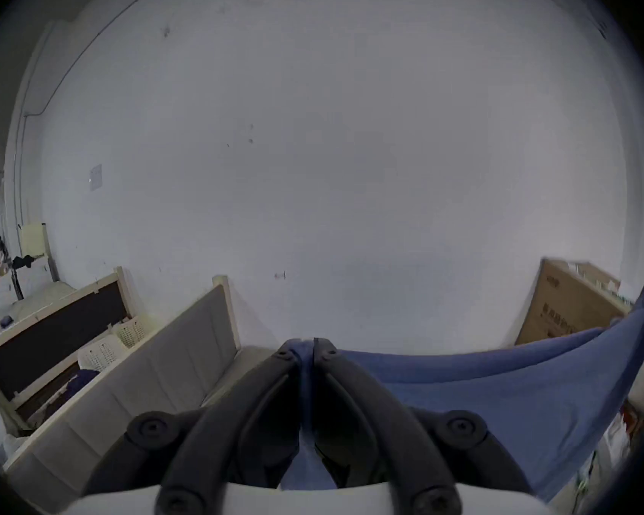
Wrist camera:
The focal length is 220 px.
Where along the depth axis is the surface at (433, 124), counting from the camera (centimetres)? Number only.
60.9

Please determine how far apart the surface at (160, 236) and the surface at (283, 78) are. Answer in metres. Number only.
0.948

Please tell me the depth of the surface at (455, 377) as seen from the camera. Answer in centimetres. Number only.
74.1

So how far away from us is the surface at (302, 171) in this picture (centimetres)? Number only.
73.2

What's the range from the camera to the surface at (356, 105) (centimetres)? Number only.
63.0

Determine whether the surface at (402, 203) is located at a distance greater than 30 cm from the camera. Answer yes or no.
yes

